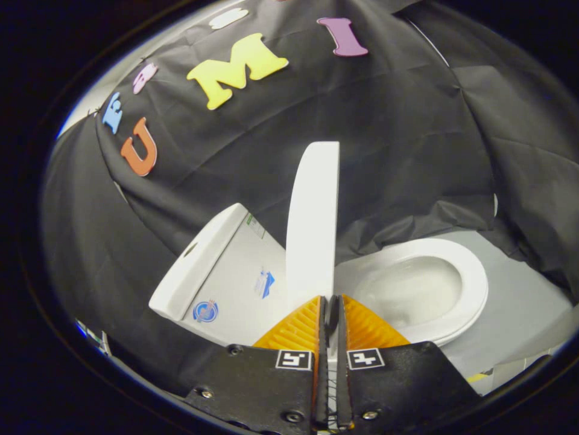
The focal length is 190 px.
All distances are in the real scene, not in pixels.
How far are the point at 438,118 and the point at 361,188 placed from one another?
599 millimetres

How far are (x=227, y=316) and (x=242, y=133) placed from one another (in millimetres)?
802

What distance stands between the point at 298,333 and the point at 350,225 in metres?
1.07

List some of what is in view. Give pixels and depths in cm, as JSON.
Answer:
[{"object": "toilet lid", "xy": [313, 223], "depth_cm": 14.6}]

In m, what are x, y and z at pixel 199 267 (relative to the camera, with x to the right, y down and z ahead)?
(-0.162, 0.097, 0.302)

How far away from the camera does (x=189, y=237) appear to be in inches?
45.55

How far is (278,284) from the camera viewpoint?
0.46 m

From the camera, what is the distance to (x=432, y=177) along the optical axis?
0.82m

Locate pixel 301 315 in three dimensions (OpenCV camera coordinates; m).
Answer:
(0.004, 0.072, 0.111)

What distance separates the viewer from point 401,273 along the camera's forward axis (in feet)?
1.55

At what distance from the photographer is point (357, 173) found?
900 millimetres

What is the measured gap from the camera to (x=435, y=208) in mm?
924

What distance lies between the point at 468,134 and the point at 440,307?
33.99 inches

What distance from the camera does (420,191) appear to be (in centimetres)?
90.3

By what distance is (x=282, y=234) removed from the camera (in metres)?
1.14

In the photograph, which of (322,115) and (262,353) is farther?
(322,115)

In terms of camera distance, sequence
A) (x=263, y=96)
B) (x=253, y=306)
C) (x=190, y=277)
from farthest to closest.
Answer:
1. (x=263, y=96)
2. (x=253, y=306)
3. (x=190, y=277)

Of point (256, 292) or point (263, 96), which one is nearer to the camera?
point (256, 292)
